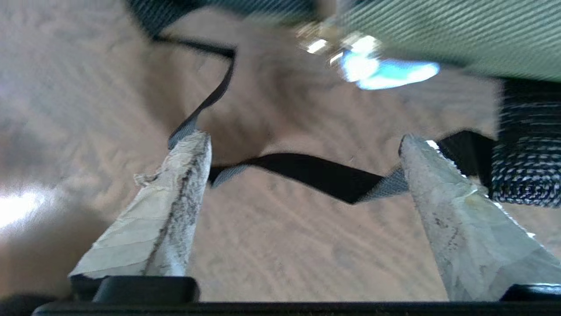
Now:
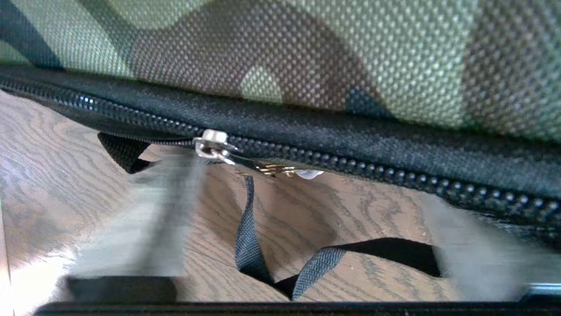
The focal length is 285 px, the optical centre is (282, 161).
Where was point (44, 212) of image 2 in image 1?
[23, 124]
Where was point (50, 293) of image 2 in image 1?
[27, 210]
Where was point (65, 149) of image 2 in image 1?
[52, 55]
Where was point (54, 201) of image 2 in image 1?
[36, 113]
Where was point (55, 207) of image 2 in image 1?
[37, 119]
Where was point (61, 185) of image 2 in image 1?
[45, 96]
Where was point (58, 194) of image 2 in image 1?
[41, 105]
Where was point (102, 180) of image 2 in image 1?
[93, 93]
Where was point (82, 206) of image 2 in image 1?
[68, 121]
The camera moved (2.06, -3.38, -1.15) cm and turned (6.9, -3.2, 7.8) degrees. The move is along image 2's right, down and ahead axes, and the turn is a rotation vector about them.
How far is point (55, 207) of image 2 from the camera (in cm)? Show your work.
Same point in image 1: (37, 119)
Lens distortion: small
Without the rotation = (37, 119) rotated by (-6.9, 3.2, -7.8) degrees = (63, 185)
Shift in y = 185 − 207 = -22 px
Pixels from centre = 185 − 161 = 24 px
Depth = (focal length × move down − pixels from centre × move ahead) ÷ shift = (285 × (-3.38) − 24 × (-1.15)) ÷ (-22) = (-963.3 − (-27.6)) ÷ (-22) = -935.7 ÷ (-22) = 42.5 cm
